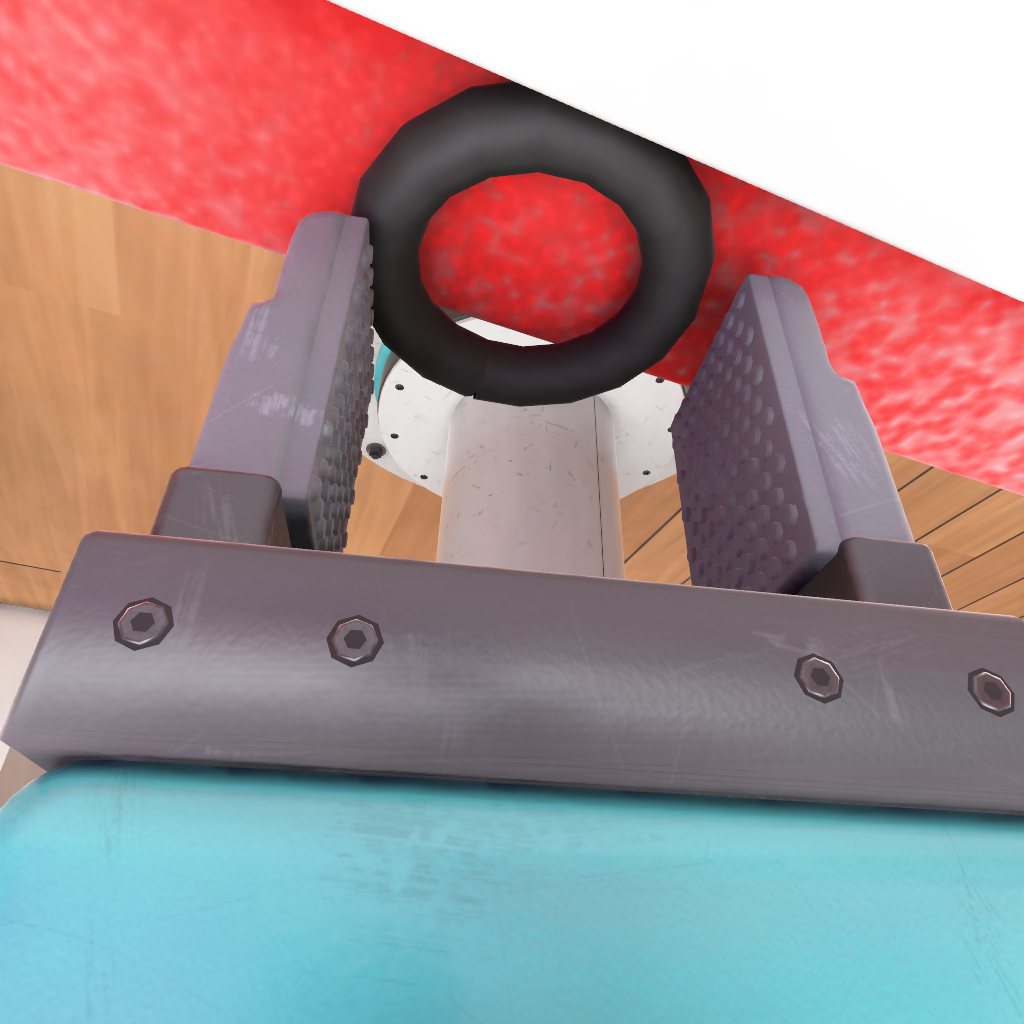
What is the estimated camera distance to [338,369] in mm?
93

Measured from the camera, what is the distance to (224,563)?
6.6 cm

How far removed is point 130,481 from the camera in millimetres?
1074

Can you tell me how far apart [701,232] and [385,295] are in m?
0.052

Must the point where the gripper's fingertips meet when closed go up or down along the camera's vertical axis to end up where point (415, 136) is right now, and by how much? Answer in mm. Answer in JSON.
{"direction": "up", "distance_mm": 22}

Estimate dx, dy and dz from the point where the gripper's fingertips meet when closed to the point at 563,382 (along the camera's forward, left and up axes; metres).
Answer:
(0.011, -0.005, -0.006)

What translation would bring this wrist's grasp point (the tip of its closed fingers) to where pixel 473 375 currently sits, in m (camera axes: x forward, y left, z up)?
(0.010, 0.013, -0.005)

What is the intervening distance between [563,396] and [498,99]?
5.5cm

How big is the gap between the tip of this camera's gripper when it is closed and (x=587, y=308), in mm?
15

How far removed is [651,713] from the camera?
0.064 m

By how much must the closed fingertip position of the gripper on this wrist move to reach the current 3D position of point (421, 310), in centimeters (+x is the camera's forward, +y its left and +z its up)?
(-0.1, 2.1, 0.4)

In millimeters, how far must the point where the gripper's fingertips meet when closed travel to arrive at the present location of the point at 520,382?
13

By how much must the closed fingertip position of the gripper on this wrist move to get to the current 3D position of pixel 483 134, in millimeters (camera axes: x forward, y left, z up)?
(-29, 9, 21)

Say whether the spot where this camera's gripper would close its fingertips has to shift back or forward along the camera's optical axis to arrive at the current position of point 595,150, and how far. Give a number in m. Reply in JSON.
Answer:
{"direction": "back", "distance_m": 0.028}

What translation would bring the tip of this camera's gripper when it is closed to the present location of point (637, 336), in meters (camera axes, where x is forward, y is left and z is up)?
(0.001, -0.017, 0.000)

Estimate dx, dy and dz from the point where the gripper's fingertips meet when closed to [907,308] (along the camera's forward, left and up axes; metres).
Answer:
(0.008, -0.069, 0.007)

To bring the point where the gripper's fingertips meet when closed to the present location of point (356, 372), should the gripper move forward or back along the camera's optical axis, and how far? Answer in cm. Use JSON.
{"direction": "back", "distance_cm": 2.0}

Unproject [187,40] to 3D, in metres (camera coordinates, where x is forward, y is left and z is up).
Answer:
(0.100, 0.045, 0.065)

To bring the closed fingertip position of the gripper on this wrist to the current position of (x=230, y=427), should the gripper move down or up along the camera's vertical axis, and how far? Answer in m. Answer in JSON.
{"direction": "down", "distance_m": 0.021}

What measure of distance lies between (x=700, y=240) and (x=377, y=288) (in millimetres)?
53
